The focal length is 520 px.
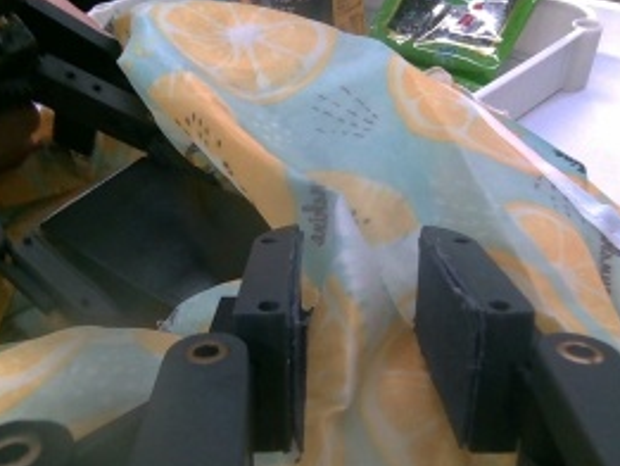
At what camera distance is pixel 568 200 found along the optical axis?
123 mm

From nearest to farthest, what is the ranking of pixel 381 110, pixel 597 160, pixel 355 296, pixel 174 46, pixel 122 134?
pixel 355 296 → pixel 381 110 → pixel 174 46 → pixel 122 134 → pixel 597 160

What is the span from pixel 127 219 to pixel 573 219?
0.479 ft

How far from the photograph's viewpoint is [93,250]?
0.18 meters

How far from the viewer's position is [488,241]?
0.11 metres

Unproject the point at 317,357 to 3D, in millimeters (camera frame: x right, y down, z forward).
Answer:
(1, 22, 92)

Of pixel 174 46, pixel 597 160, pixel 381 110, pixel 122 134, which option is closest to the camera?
pixel 381 110

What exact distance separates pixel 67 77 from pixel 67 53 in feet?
0.05

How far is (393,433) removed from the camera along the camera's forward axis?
8.7 centimetres

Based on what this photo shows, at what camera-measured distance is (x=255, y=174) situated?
0.14 m

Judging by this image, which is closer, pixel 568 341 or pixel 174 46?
pixel 568 341

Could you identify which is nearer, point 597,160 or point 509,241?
point 509,241

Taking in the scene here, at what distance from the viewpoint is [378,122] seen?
139 mm

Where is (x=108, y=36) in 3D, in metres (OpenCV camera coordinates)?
(-0.079, -0.077, 0.203)

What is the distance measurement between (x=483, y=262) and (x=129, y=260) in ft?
0.42

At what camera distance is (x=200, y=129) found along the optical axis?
0.16 metres

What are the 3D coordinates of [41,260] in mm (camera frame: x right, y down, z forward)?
(-85, 9, 164)

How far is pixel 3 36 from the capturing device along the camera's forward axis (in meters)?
0.18

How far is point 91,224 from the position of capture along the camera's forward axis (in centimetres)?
18.5

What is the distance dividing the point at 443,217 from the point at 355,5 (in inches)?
6.73

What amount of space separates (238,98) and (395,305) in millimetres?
83

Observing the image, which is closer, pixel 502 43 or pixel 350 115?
pixel 350 115

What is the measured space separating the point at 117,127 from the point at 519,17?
0.774ft
